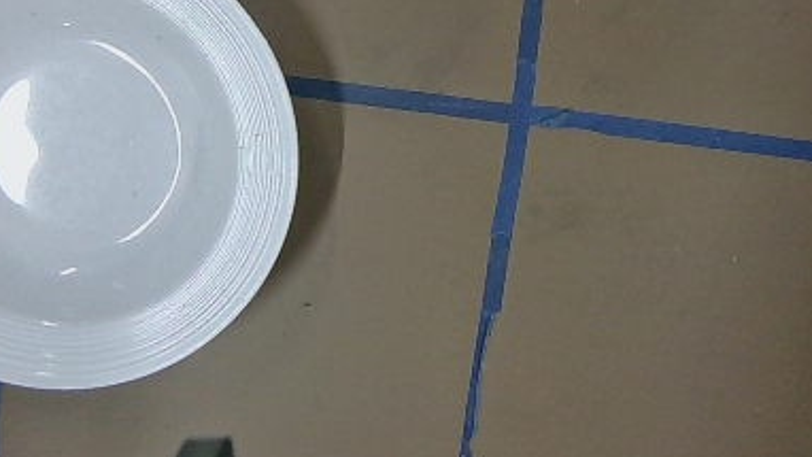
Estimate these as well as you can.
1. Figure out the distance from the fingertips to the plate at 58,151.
15.1in in a straight line.
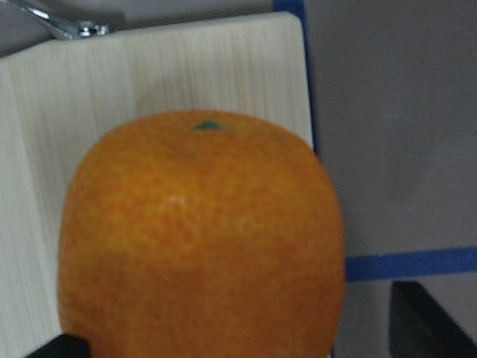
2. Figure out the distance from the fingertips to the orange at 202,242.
1.9in in a straight line.
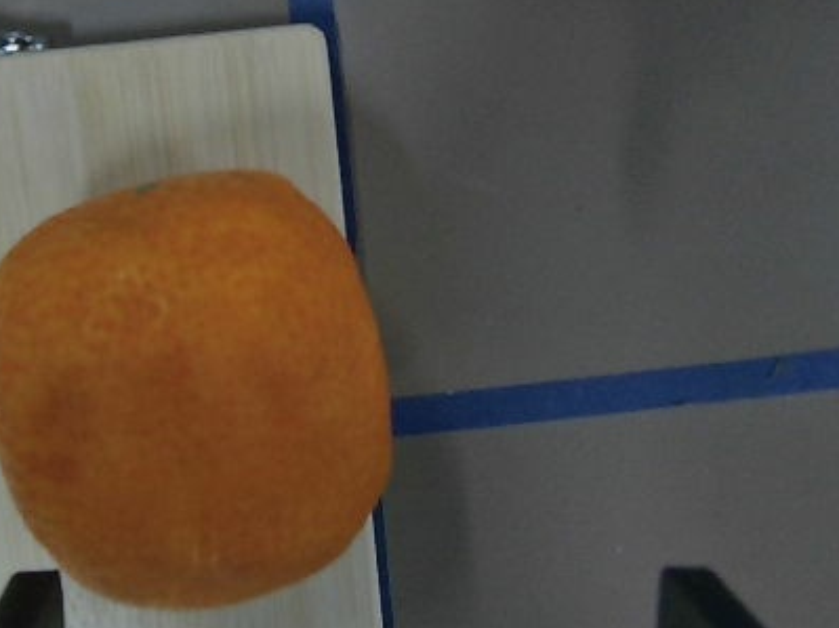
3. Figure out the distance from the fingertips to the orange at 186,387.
1.8in in a straight line.
